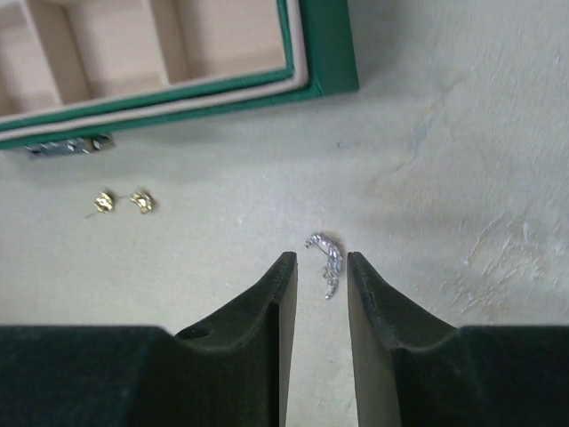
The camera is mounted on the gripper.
- Placing a thin print of this photo face up on a lightbox and looking down, which side would the green jewelry box near (x=65, y=70) appear on: left or right?
(1) left
(2) right
- (1)
- With 12 o'clock as straight ahead, which is closer to the direction of the green jewelry box near (x=65, y=70) for a viewer at the camera looking where it looks: 9 o'clock or 3 o'clock?
(1) 9 o'clock
(2) 3 o'clock
- (1)
